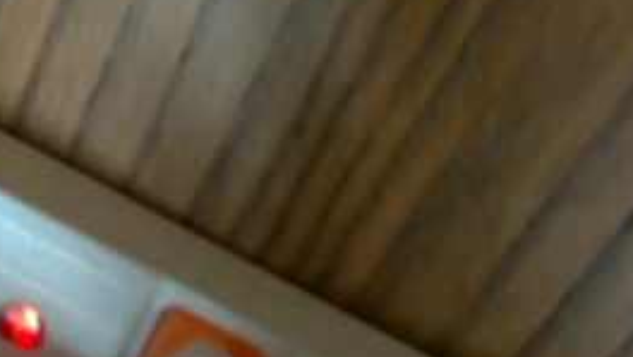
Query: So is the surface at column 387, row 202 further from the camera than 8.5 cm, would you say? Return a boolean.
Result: true
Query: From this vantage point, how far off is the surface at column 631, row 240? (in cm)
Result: ~11.0 cm
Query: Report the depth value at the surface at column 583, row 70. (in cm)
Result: ~10.5 cm
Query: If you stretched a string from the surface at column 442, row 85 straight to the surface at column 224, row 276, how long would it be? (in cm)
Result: ~3.9 cm
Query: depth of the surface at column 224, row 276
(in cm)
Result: ~10.7 cm
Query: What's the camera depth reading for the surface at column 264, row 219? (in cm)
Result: ~11.4 cm
